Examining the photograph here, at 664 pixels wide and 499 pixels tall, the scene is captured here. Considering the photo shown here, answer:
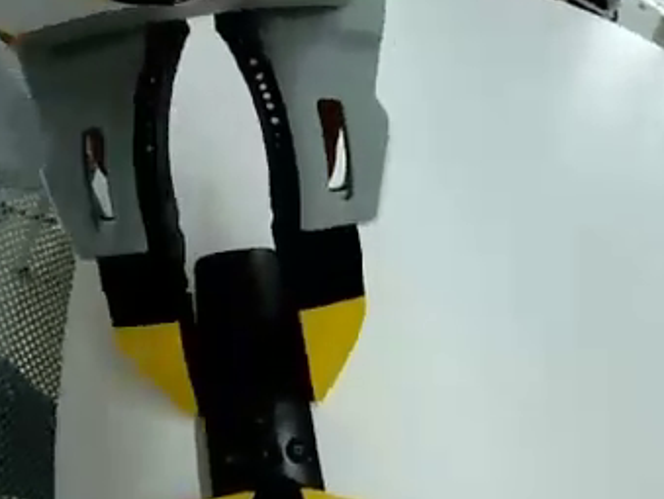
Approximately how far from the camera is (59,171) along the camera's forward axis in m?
0.09

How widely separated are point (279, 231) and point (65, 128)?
0.06 meters

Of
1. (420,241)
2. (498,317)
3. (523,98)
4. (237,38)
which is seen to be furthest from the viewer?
(523,98)

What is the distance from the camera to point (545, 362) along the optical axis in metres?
0.17

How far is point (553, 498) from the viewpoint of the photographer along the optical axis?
13.1 cm

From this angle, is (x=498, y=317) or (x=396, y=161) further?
(x=396, y=161)

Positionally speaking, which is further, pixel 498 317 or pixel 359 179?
pixel 498 317

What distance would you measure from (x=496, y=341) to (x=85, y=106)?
0.18m

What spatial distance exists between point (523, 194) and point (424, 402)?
14.8 cm

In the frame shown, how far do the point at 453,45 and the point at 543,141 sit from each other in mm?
145

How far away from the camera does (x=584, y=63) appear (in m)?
0.41

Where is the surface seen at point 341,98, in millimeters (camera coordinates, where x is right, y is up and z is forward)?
(3, 37, 97)

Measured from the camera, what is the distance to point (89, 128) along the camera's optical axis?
0.279 feet

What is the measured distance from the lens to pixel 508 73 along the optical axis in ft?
1.10

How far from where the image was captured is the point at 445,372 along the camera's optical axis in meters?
0.16

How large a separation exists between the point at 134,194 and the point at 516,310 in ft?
0.55

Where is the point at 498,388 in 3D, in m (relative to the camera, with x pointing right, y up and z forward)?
(0.072, -0.056, 0.158)

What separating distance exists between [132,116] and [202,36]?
0.29 metres

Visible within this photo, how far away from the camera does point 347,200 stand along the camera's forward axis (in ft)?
0.36

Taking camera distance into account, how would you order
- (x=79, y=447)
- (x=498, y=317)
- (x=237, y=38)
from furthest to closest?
(x=498, y=317) > (x=79, y=447) > (x=237, y=38)

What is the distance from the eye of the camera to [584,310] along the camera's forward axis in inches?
7.41

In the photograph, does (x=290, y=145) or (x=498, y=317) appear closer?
(x=290, y=145)

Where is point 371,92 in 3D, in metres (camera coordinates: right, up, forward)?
(0.011, 0.039, 0.098)
